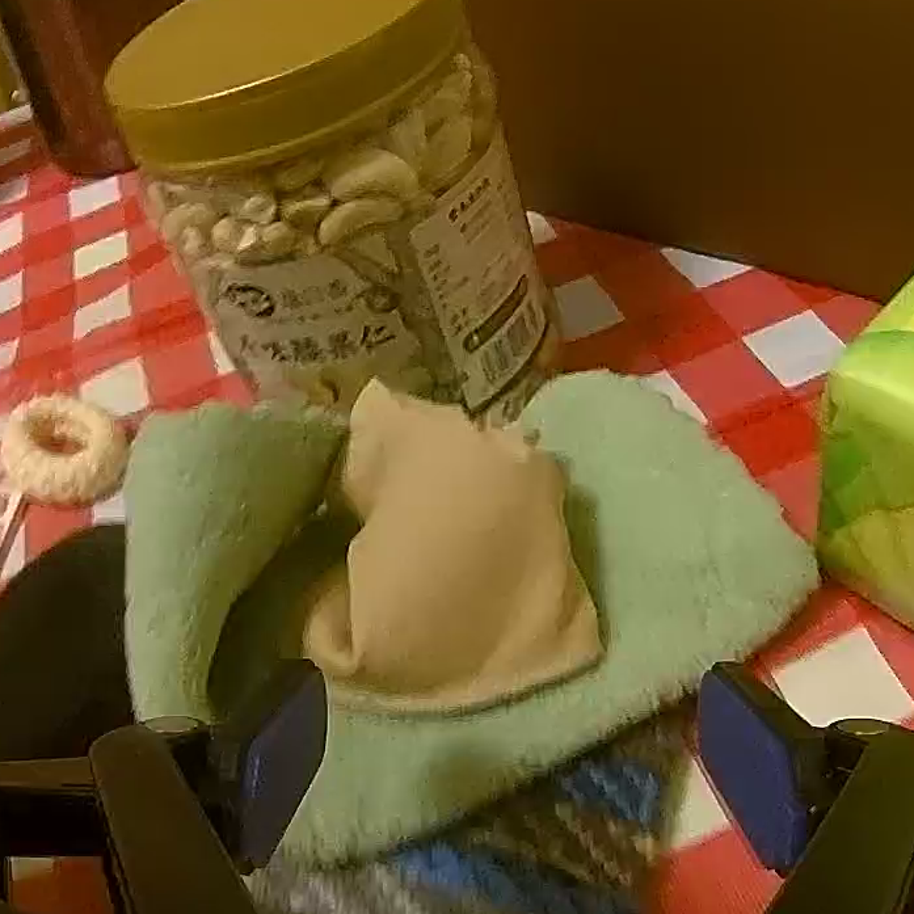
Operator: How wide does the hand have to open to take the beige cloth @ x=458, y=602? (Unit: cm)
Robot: Best guess: 5.3 centimetres.
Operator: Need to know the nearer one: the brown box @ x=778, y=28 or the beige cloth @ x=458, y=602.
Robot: The nearer one is the beige cloth.
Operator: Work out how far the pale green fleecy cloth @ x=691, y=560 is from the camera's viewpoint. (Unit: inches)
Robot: It's roughly 8.8 inches from the lens.
